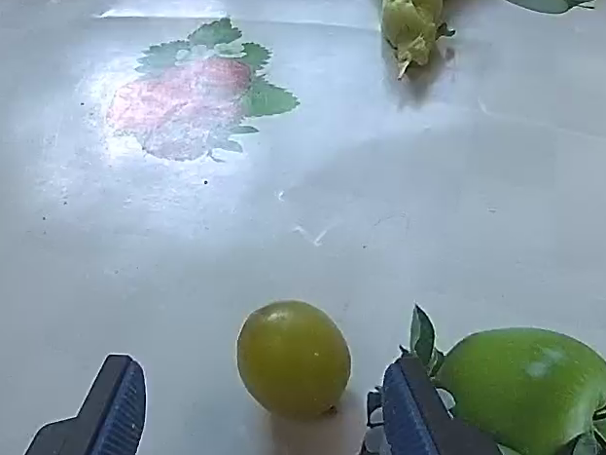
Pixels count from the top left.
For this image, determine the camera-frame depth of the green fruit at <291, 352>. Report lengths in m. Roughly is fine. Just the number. 0.13
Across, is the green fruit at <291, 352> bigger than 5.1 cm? no
